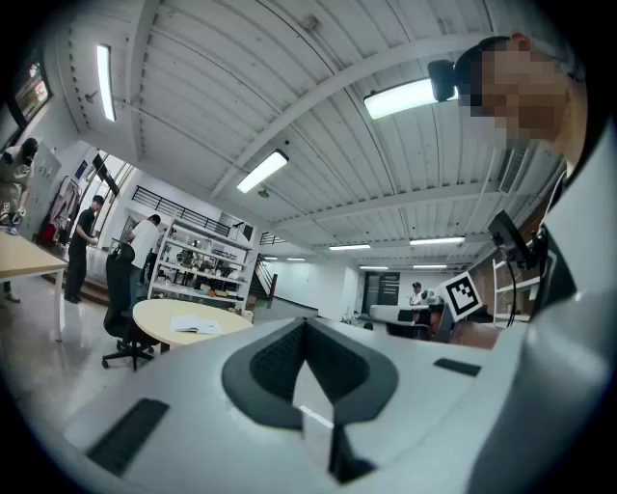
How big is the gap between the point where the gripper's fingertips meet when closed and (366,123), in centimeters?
184.1

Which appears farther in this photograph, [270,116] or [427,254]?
[427,254]

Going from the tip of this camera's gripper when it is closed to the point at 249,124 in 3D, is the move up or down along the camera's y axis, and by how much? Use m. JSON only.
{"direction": "up", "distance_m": 1.533}

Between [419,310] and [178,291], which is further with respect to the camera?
[178,291]

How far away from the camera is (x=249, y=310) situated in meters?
3.693

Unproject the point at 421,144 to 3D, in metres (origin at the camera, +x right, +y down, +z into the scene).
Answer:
(1.324, -1.174, 1.203)

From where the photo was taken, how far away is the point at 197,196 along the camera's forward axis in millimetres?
2795

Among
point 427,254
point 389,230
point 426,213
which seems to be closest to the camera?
point 426,213

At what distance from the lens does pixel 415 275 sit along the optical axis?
17.003 ft

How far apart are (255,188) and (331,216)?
5.326 feet

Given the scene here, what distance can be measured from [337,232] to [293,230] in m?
1.381

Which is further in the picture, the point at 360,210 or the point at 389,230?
the point at 389,230

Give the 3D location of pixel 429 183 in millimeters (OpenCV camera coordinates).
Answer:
(1837, -936, 1693)

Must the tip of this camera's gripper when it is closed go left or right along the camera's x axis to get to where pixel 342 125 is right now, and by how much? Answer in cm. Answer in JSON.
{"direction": "right", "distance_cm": 39.0}

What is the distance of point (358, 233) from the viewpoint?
3895mm

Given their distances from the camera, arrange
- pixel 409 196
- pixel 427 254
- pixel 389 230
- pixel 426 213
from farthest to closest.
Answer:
1. pixel 427 254
2. pixel 389 230
3. pixel 426 213
4. pixel 409 196

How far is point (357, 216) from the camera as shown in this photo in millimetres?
3065

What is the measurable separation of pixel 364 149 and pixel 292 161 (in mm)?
1014

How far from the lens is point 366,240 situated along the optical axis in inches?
164.85

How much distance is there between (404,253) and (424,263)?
953 millimetres

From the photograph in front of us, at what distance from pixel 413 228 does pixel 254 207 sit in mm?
3903

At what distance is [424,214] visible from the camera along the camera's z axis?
7.834 feet

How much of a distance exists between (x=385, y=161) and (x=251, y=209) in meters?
3.258

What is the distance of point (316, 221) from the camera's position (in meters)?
3.196

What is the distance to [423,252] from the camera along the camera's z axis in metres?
4.060

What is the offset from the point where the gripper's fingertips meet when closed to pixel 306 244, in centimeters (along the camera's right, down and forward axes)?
(-1.7, -11.8, 507.5)

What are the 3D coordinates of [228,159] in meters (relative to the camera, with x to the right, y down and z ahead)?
(-1.278, -1.419, 2.008)
